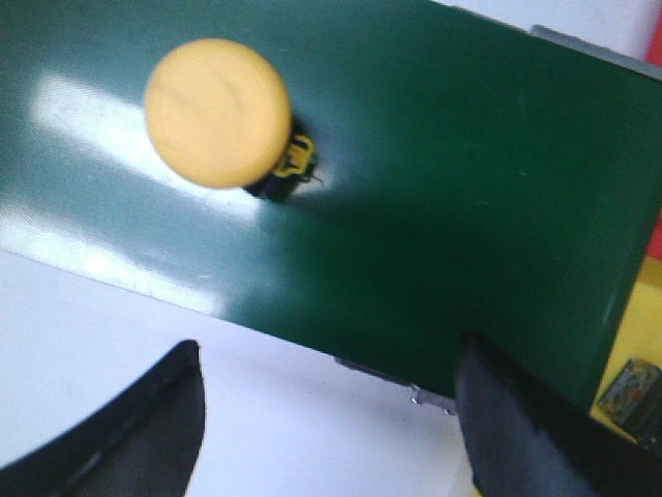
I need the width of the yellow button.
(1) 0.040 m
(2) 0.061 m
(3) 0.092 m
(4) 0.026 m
1

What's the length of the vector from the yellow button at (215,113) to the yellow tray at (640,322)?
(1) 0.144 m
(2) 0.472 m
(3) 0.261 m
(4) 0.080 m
3

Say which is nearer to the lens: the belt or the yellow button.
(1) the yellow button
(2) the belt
1

